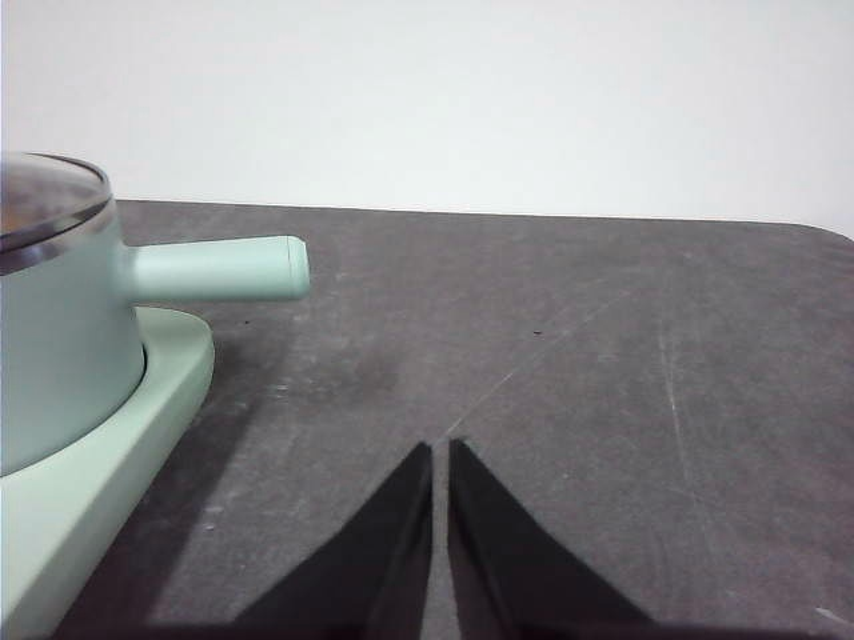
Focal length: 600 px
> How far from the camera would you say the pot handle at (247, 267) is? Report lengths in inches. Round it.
About 11 in.
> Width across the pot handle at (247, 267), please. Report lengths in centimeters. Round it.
3 cm or so.
